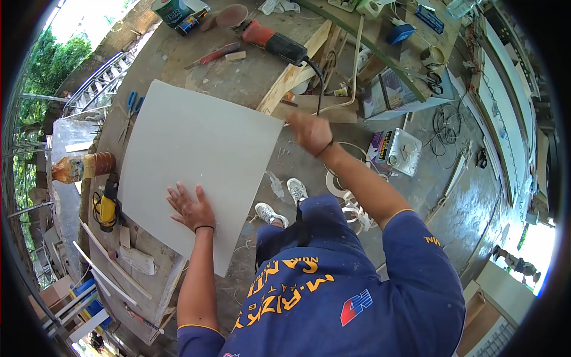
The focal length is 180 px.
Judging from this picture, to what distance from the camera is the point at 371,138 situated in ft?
4.03

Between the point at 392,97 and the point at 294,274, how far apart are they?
0.99 meters

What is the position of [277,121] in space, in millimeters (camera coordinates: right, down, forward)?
(-7, -128, 422)

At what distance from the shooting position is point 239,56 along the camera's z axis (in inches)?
16.11

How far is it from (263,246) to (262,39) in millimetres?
662

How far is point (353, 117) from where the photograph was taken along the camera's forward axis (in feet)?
4.00

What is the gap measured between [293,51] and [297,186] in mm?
950

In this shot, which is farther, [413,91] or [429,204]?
[429,204]

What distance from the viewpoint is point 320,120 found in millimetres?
390

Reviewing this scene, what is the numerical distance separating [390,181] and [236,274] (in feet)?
4.87

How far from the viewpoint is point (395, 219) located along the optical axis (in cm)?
27.5

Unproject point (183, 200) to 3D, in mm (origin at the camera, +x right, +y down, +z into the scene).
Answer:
(-254, 64, 430)

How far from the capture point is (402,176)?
1.25 metres

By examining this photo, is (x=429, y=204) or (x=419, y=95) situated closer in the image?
(x=419, y=95)

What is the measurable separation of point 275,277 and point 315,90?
1.22 m

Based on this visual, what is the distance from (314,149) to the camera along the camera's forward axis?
1.306 feet

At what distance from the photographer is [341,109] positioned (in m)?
1.20

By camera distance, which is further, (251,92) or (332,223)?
(332,223)

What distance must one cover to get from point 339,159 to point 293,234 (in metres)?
0.25

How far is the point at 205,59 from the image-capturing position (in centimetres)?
42.6

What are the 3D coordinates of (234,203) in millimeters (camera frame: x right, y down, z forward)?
(-113, 69, 445)
